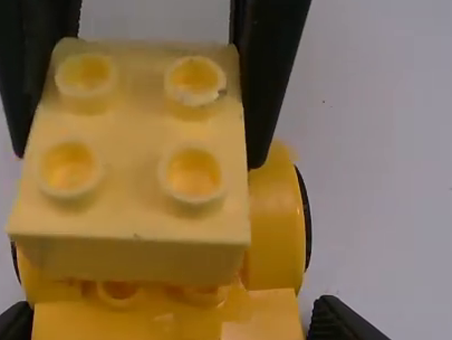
1. If I flick the pale yellow block at <131, 172> sideways toward whichever left-or-right border of the image is closest, does it go left or right?
A: left
B: right
A
2. Which of the pale yellow block at <131, 172> or the yellow car at <276, 227> would come nearer the other if slid rightward in the camera's view?
A: the yellow car
B: the pale yellow block
B
